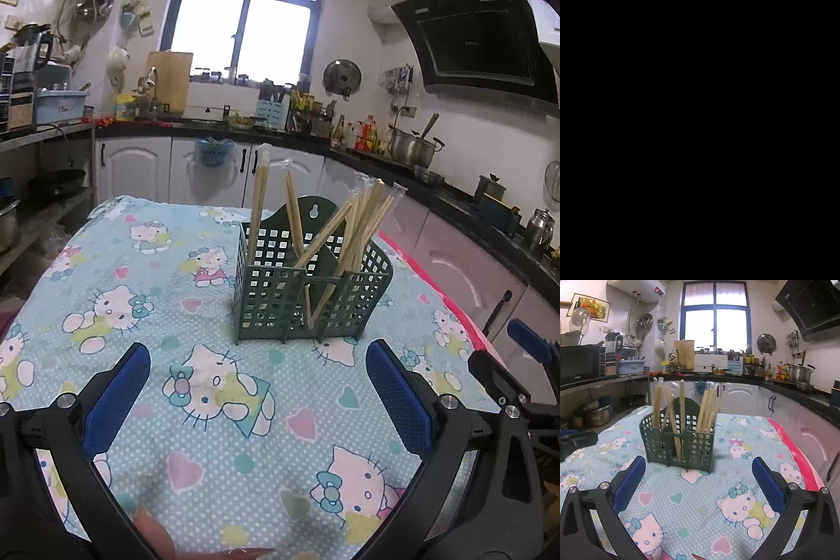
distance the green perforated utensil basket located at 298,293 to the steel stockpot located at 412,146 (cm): 114.2
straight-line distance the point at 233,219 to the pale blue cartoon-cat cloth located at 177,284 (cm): 29.1
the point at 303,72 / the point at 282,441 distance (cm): 216.2
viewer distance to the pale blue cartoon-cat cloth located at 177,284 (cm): 36.8
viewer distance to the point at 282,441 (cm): 21.3
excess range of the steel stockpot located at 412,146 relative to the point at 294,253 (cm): 71.2
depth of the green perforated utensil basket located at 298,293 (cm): 28.4
